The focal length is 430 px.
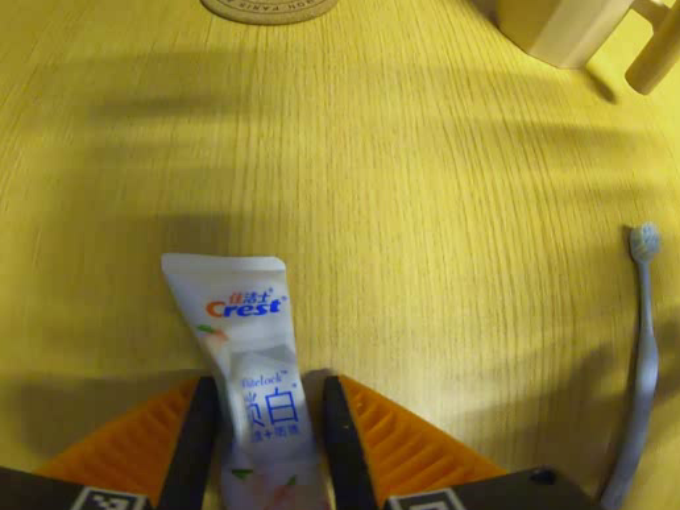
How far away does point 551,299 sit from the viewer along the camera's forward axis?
0.177m

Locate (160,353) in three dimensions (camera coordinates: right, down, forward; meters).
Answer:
(-0.066, 0.044, 0.146)

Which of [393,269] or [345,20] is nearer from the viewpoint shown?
[393,269]

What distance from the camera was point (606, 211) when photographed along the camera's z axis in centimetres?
19.7

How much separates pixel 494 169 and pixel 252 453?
17.3 centimetres

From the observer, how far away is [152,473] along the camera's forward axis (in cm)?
8.3

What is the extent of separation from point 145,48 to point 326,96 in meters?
0.108

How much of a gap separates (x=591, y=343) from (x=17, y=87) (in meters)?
0.338

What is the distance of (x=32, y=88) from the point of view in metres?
0.169

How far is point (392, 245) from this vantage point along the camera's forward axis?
173mm

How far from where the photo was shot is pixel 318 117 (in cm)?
18.7

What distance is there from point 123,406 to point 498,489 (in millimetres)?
132

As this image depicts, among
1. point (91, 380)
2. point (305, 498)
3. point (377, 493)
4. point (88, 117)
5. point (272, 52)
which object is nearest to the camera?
point (377, 493)

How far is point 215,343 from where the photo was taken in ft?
0.445

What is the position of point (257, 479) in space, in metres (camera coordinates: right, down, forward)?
(-0.023, 0.083, 0.117)

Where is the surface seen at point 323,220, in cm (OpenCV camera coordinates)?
(-0.7, -1.6, 17.2)

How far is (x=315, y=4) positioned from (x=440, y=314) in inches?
8.26

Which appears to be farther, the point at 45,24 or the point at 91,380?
the point at 45,24

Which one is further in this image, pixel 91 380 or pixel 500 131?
pixel 500 131

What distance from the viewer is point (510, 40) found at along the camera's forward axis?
0.752 ft

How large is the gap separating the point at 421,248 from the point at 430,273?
0.013 m

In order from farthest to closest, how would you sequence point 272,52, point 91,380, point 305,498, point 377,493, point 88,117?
1. point 272,52
2. point 88,117
3. point 91,380
4. point 305,498
5. point 377,493

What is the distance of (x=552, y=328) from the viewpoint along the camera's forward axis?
0.567ft
